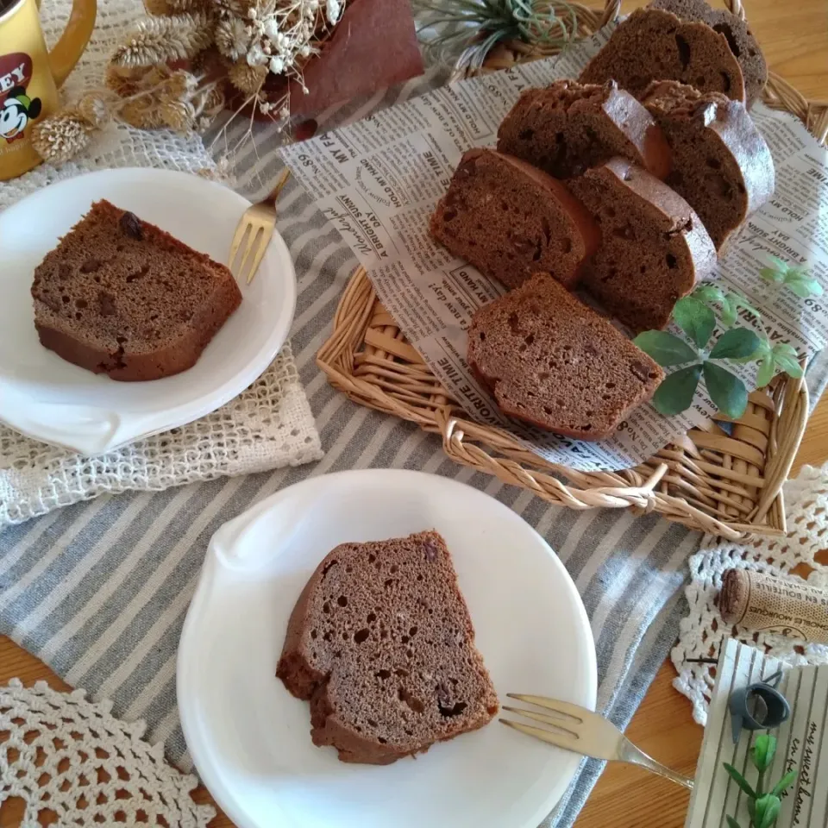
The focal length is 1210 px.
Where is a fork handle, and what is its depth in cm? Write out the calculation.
Position in the image: (650, 763)
Edge pixels: (619, 747), (692, 787)
Span in pixels = sqrt((692 - 619)^2 + (787 - 747)^2) = 83 px
Real span ≈ 2.8 cm
Distance = focal length * real span / span in pixels = 1210 * 2.8 / 83 = 40.8 cm
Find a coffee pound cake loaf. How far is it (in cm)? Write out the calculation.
Position in the image: (386, 652)
Edge pixels: (371, 543), (402, 757)
Span in pixels = sqrt((402 - 371)^2 + (757 - 543)^2) = 216 px
Real span ≈ 7.5 cm
Distance = focal length * real span / span in pixels = 1210 * 7.5 / 216 = 42.0 cm
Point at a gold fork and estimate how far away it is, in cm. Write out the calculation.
Position in the image: (585, 734)
Edge pixels: (507, 694), (692, 780)
Span in pixels = sqrt((692 - 507)^2 + (780 - 694)^2) = 204 px
Real span ≈ 7.0 cm
Distance = focal length * real span / span in pixels = 1210 * 7.0 / 204 = 41.5 cm
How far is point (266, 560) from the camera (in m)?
0.433
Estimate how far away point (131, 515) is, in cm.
46.8
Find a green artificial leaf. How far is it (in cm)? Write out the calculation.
Position in the image: (665, 348)
Edge pixels: (636, 337), (697, 358)
Span in pixels = sqrt((697 - 636)^2 + (358 - 337)^2) = 65 px
Real span ≈ 2.6 cm
Distance = focal length * real span / span in pixels = 1210 * 2.6 / 65 = 48.4 cm
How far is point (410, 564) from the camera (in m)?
0.435
